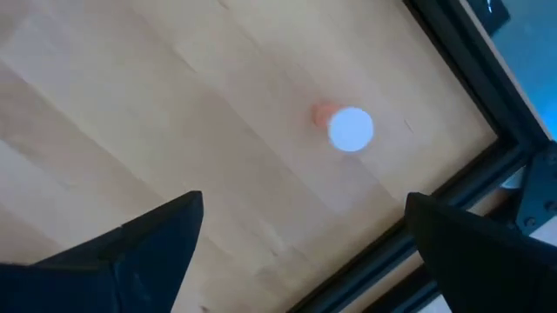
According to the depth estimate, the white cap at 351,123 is 167 mm from the camera.
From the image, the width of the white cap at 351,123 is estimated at 27 mm.
